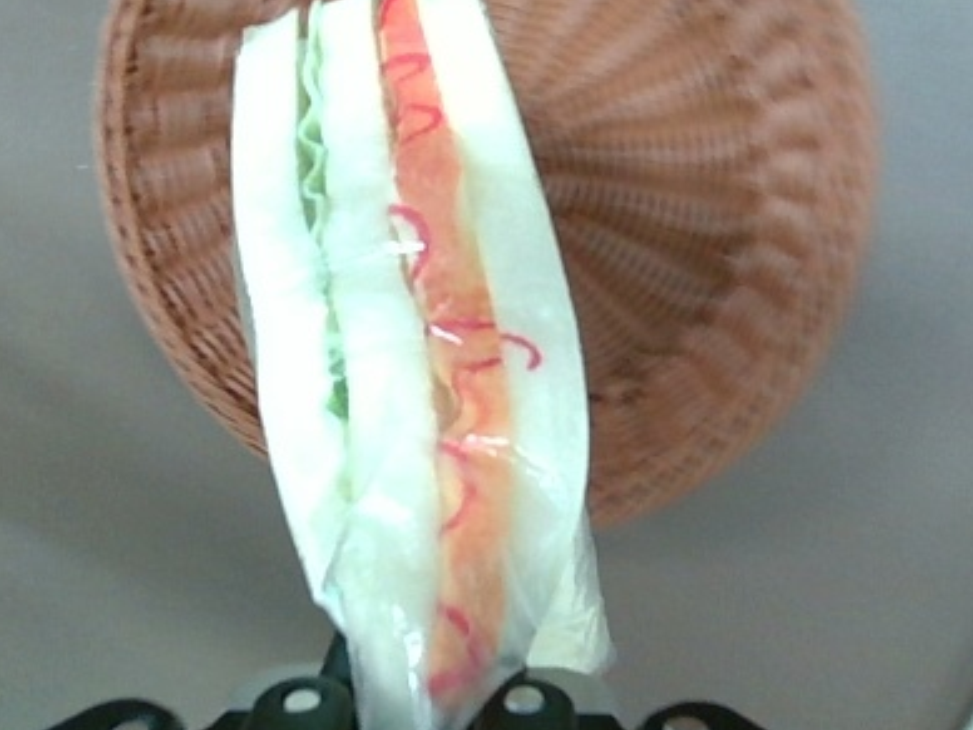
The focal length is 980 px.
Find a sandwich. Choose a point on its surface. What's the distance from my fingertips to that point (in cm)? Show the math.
Where the fingertips would meet: pixel (443, 621), depth ≈ 16.3 cm
Sandwich: pixel (420, 354), depth ≈ 14.1 cm
Forward = object depth - fingertip depth = 14.1 - 16.3 = -2.2 cm
Right of the fingertips ≈ -0.2 cm
Down from the fingertips ≈ -4.6 cm
Distance = sqrt(forward^2 + right^2 + down^2) = sqrt((-2.2)^2 + (-0.2)^2 + (-4.6)^2) = 5.1 cm
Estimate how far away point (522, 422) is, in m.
0.137
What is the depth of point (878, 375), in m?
0.401
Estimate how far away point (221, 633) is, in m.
0.507
